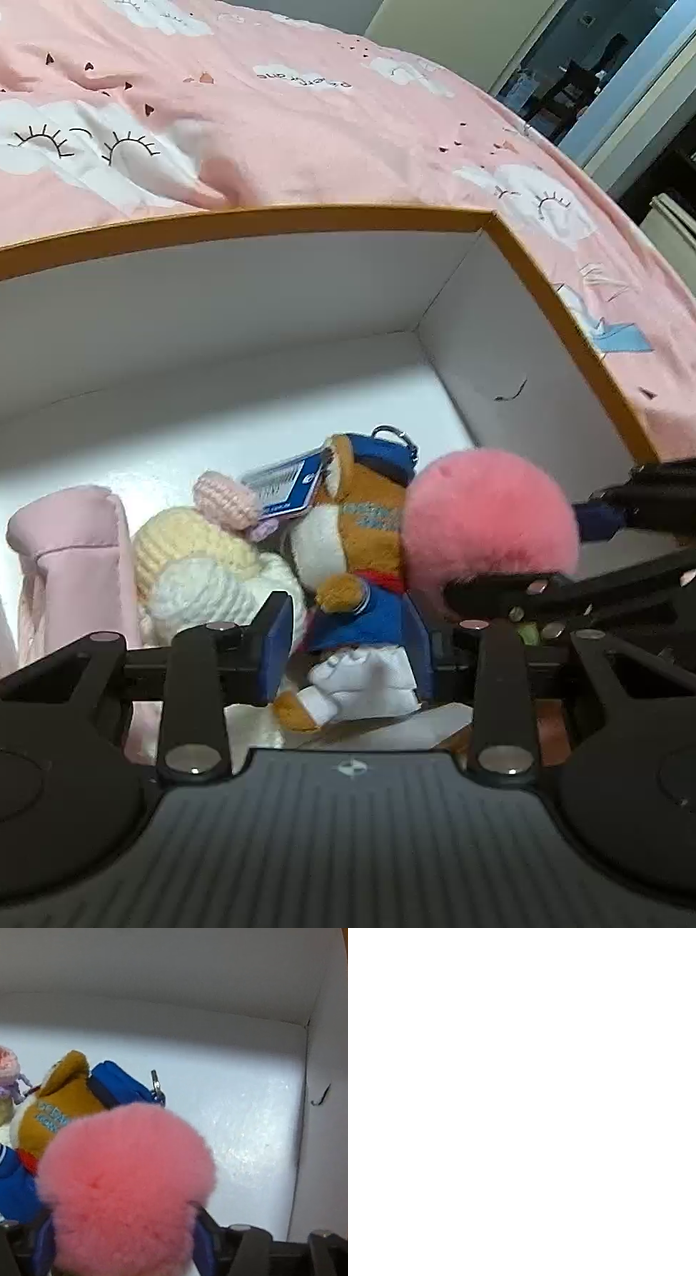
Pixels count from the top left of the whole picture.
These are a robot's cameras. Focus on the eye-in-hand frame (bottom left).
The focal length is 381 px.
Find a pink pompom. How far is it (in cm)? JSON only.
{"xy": [126, 1178], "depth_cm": 11.7}
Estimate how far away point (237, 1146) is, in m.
0.23
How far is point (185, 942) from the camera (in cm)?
22.1
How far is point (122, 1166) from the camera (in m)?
0.12
